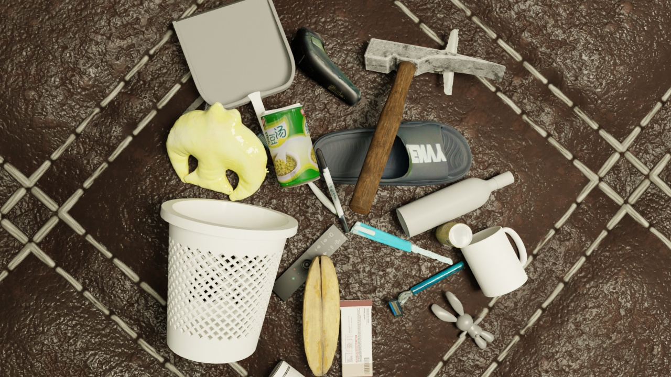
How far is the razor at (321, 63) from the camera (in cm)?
79.4
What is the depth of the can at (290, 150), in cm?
74.7
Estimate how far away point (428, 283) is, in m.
0.788
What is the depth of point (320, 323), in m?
0.751
